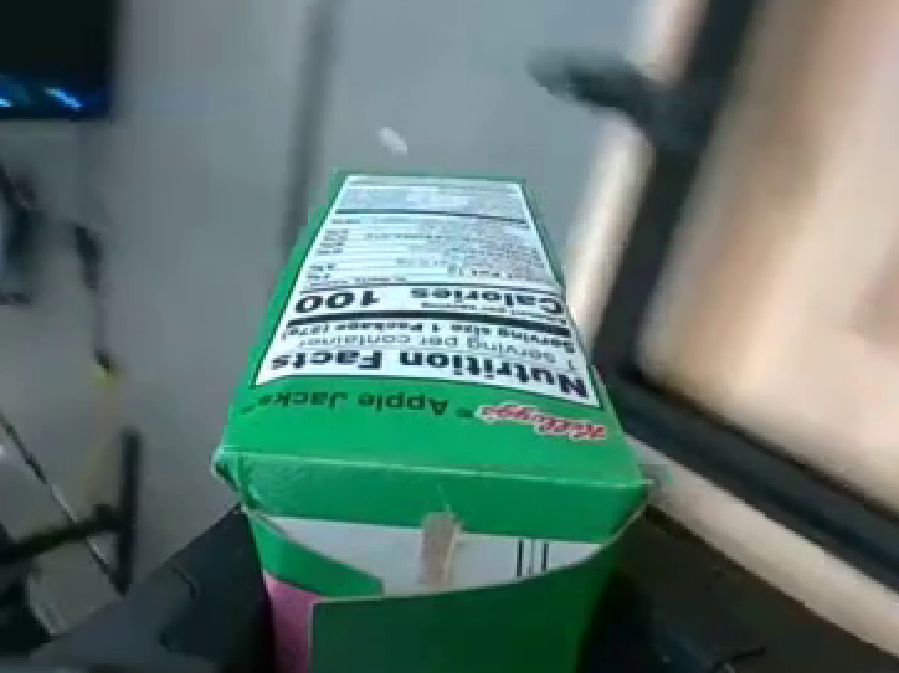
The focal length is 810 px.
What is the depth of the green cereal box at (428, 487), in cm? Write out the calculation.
Real size ≈ 3.3 cm
Endpoints: (232, 487), (646, 487)
Size in pixels = 646 − 232 = 414 px
Depth = focal length × real size ÷ size in pixels = 810 × 3.3 ÷ 414 = 6.5 cm
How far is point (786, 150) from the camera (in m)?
0.290
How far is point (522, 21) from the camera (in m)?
1.369
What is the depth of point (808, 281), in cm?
29.3
